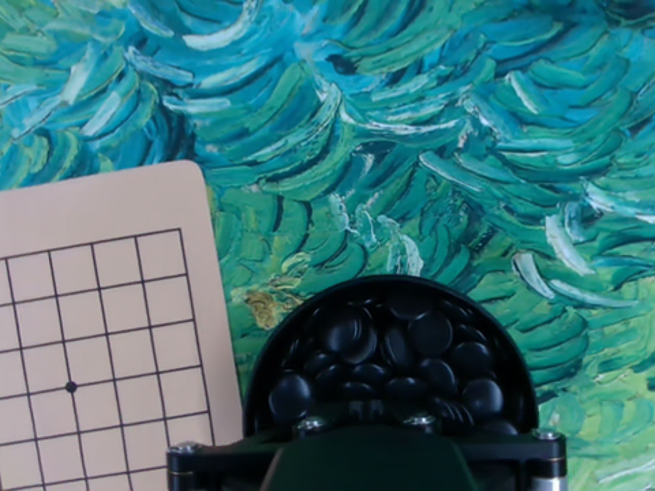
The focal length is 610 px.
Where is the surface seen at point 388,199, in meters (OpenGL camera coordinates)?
(0.031, 0.024, -0.317)

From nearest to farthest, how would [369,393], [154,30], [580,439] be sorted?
[369,393] < [580,439] < [154,30]

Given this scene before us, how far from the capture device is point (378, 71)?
1.045 ft

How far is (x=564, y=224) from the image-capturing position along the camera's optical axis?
12.12 inches

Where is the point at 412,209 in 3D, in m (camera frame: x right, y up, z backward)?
(0.044, 0.019, -0.315)

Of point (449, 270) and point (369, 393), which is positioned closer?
point (369, 393)

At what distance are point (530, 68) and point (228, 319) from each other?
0.202 metres

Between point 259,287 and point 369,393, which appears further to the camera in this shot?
point 259,287

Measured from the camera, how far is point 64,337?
13.03 inches

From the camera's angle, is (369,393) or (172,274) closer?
(369,393)

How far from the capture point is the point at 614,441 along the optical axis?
0.998 feet

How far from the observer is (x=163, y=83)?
328 millimetres

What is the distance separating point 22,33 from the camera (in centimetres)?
33.6

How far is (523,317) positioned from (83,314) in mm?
227

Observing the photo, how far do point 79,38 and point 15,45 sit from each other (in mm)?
34

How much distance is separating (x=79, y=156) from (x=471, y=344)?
22.1 cm

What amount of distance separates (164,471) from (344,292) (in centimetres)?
14.1

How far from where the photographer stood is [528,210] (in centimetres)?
31.0

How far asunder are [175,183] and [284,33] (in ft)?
0.315

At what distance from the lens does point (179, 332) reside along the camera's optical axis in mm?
326

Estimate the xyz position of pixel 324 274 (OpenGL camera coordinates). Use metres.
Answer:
(-0.002, -0.015, -0.319)

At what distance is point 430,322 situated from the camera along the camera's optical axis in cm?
27.6

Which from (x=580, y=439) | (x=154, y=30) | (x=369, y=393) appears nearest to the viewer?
(x=369, y=393)
